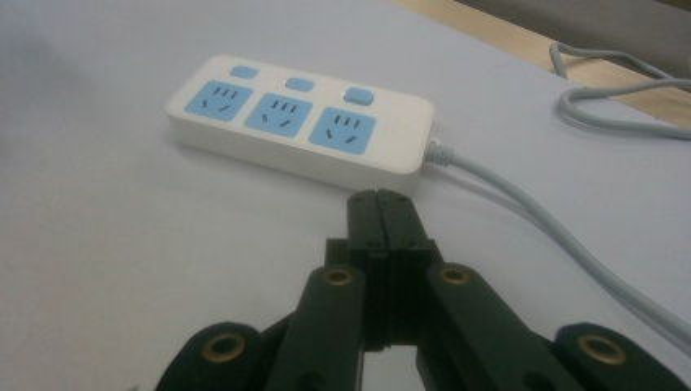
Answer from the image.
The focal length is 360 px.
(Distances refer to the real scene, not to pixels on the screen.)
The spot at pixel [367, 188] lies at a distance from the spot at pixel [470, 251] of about 70 millimeters.
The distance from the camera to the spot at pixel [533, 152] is 253 millimeters.
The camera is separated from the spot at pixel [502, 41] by 374 millimeters.
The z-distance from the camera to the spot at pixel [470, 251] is 204 millimeters.
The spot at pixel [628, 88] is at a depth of 293 millimeters.
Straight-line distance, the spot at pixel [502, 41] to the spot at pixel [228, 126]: 311 millimeters.
